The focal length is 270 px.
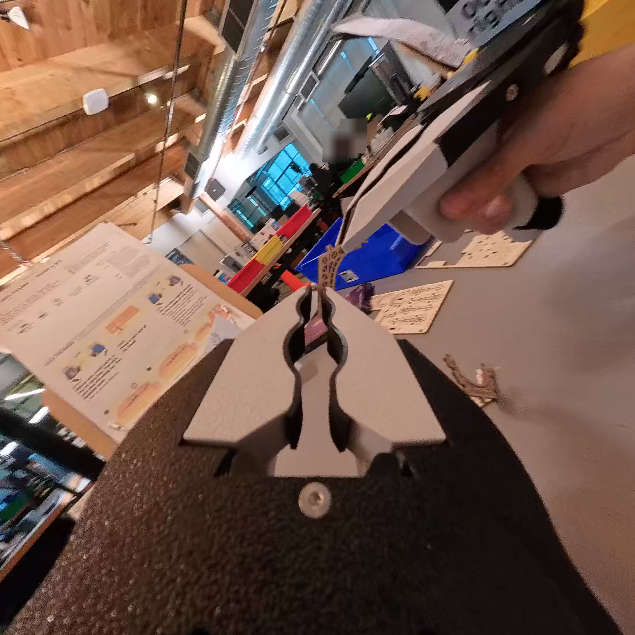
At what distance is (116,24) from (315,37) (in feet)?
11.515

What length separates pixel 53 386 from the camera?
0.438m

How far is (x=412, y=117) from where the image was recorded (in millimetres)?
3159

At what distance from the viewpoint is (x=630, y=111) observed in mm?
135

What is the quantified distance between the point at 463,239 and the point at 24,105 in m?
3.950

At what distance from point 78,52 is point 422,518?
14.877ft

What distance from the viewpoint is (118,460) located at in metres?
0.060

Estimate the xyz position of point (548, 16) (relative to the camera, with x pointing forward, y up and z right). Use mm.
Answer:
(123, 139, 107)

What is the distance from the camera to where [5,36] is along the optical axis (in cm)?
219.5

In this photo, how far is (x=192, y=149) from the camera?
481.9 cm

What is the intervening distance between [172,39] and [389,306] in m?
4.875

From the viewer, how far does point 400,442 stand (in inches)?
2.52

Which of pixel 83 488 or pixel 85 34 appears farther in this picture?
pixel 85 34

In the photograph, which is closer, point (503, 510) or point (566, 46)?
point (503, 510)

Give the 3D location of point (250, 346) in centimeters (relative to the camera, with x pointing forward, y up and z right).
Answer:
(9.3, -1.0, -2.4)

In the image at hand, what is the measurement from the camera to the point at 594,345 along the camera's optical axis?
0.186m

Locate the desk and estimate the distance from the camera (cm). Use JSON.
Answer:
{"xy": [549, 343], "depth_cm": 20.9}

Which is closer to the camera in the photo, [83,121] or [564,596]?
[564,596]
